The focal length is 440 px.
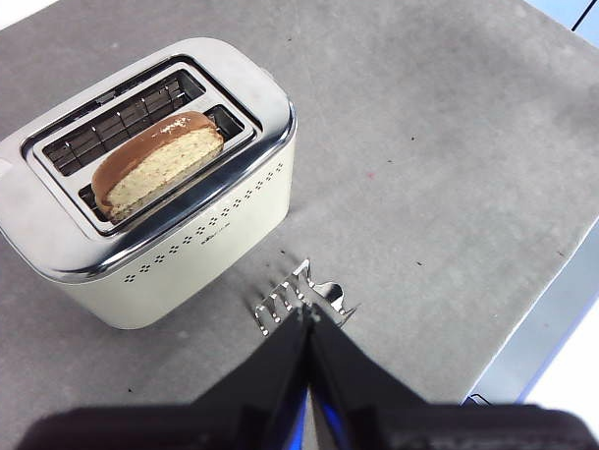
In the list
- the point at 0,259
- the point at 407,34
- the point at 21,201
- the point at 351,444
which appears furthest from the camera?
the point at 407,34

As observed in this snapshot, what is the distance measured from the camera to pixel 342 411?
0.077 metres

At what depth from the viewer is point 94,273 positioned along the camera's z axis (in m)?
0.332

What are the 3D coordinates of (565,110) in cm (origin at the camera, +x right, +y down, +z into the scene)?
(39.4, -17.0, 66.0)

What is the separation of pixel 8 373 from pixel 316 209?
1.235ft

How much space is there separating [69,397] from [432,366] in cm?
38.0

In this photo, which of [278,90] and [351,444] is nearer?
[351,444]

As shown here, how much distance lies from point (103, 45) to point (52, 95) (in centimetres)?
10.7

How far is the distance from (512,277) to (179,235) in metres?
0.400

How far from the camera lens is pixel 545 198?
1.935ft

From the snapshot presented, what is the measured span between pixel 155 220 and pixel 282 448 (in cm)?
28.5

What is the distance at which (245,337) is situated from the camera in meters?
0.489

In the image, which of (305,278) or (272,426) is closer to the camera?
(272,426)

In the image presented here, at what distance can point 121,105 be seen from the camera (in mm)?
397

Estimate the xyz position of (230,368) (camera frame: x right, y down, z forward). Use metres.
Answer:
(-0.073, 0.153, 0.475)

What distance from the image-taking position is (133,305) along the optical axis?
408 millimetres

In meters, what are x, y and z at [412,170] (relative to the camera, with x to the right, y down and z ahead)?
(0.153, -0.073, 0.598)

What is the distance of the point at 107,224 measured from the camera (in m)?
0.342

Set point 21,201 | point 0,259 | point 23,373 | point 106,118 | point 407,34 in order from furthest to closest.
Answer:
point 407,34, point 0,259, point 23,373, point 106,118, point 21,201

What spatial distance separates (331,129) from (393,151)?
91mm

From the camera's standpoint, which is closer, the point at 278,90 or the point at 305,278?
the point at 278,90

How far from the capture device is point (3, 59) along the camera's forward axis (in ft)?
2.065

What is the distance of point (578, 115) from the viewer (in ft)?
2.156
